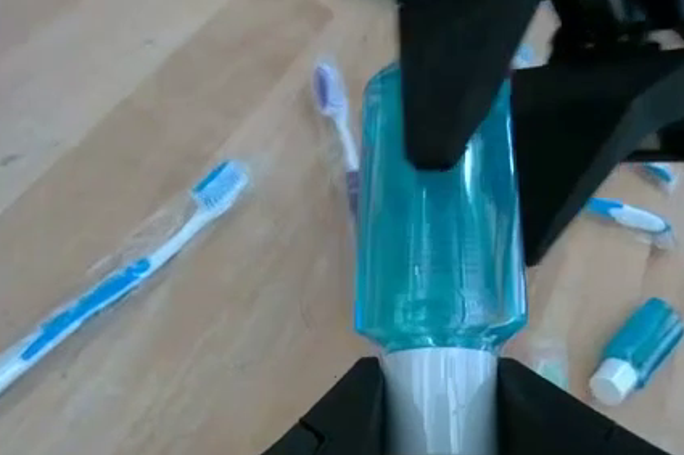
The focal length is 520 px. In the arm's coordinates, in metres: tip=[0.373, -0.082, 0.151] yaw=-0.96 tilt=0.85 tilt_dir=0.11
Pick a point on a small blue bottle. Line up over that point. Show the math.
Small blue bottle: pixel (440, 233)
Going straight down, the gripper lands at: (440, 377)
Offset right in the picture: about -0.011 m
Offset up in the picture: about 0.023 m
Picture right, in the arm's axes = (cos(yaw), sin(yaw)) = (cos(-0.96), sin(-0.96)) = (0.574, -0.819)
Picture up, in the arm's axes = (-sin(yaw), cos(yaw)) = (0.819, 0.574)
Move = offset right * picture right + offset up * picture up = -0.011 * (0.574, -0.819) + 0.023 * (0.819, 0.574) = (0.013, 0.022) m
Target = tip + move = (0.373, -0.082) + (0.013, 0.022) = (0.386, -0.060) m
Length of the move = sqrt(0.013^2 + 0.022^2) = 0.026 m
Lined up before moving (within 0.02 m)? 0.026 >= 0.02, so no
